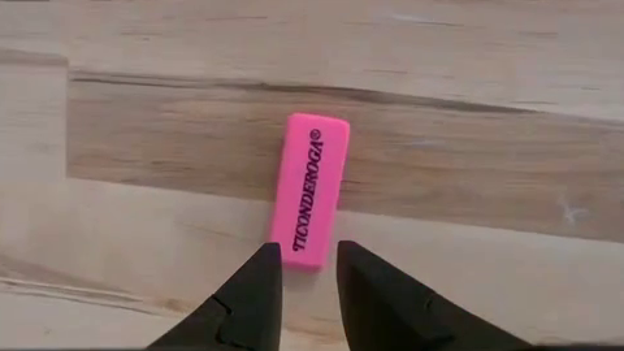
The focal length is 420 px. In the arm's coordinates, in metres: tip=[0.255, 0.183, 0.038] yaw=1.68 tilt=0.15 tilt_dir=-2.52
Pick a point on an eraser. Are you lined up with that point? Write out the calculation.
Eraser: pixel (313, 190)
Going straight down, the gripper lands at: (313, 213)
Error right in the picture ≈ 0.000 m
Error up in the picture ≈ 0.008 m
Picture right, in the arm's axes = (cos(yaw), sin(yaw)) = (cos(1.68), sin(1.68)) = (-0.109, 0.994)
Picture up, in the arm's axes = (-sin(yaw), cos(yaw)) = (-0.994, -0.109)
Move = error right × picture right + error up × picture up = 0.000 × (-0.109, 0.994) + 0.008 × (-0.994, -0.109) = (-0.008, -0.001) m
Goal = tip + move = (0.255, 0.183) + (-0.008, -0.001) = (0.247, 0.182) m
Length of the move = √((-0.008)² + (-0.001)²) = 0.008 m
Lined up (within 0.02 m)? 0.008 < 0.02, so yes
